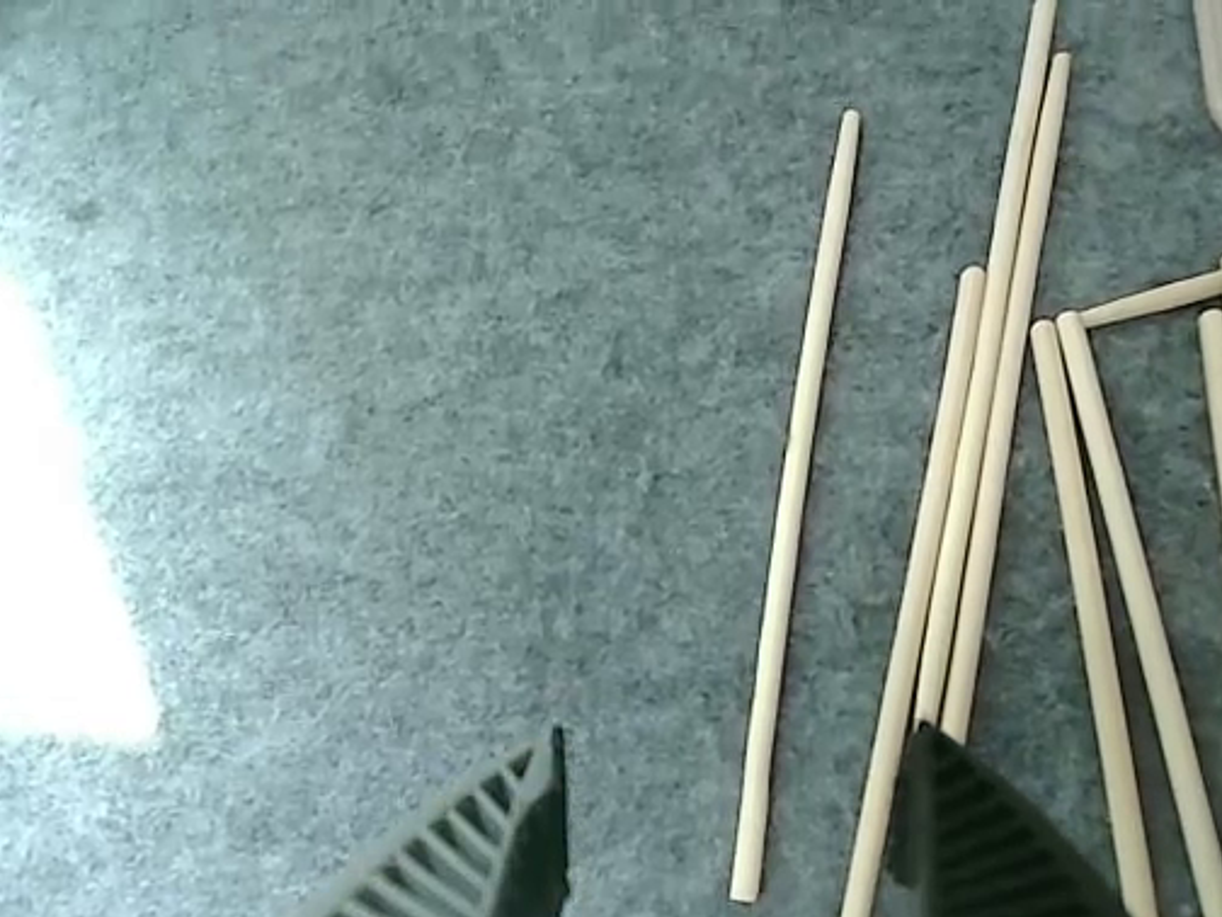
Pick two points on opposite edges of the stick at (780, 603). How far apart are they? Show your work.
Real size ≈ 19.3 cm
Edges: (741, 901), (845, 112)
Size in pixels = √((845 - 741)² + (901 - 112)²) = 796 px
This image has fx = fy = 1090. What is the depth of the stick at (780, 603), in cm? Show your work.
Distance from the camera = focal length · real size / size in pixels = 1090 · 19.3 / 796 = 26.4 cm
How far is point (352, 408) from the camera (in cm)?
28.0
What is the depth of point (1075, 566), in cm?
23.6
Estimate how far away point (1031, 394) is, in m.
0.25
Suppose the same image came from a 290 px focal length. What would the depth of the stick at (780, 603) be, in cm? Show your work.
Distance from the camera = focal length · real size / size in pixels = 290 · 19.3 / 796 = 7.0 cm
